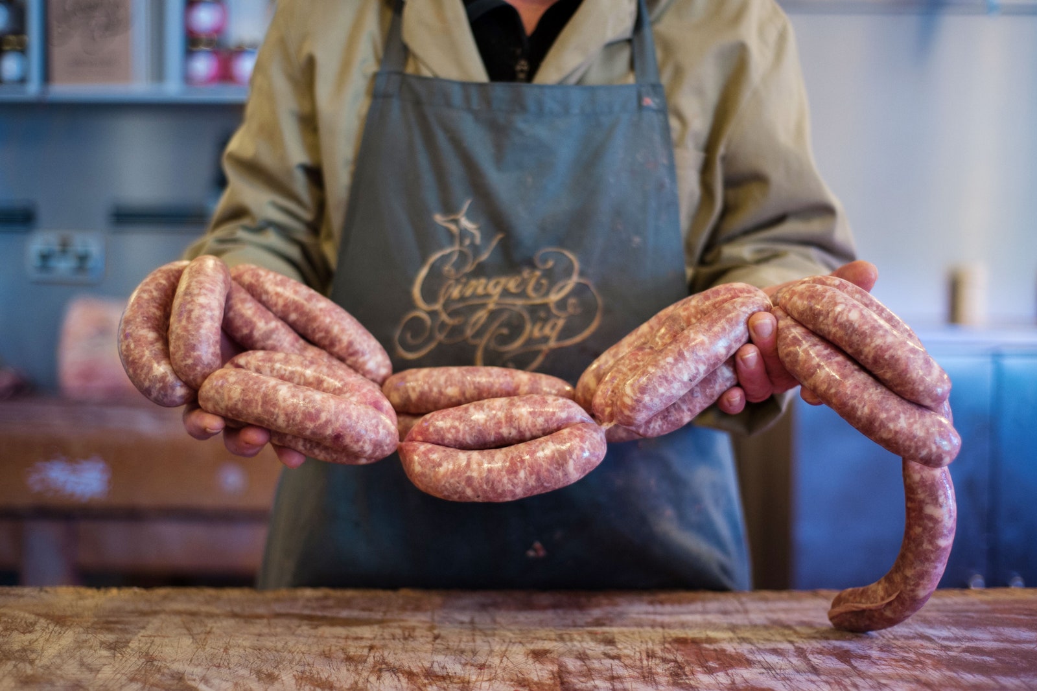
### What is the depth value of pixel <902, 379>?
~64.2 centimetres.

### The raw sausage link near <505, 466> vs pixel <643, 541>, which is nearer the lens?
The raw sausage link near <505, 466>.

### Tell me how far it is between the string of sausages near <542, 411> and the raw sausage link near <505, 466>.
~5.0 centimetres.

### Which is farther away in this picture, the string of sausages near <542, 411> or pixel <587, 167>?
Pixel <587, 167>.

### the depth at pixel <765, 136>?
~86.3 centimetres.

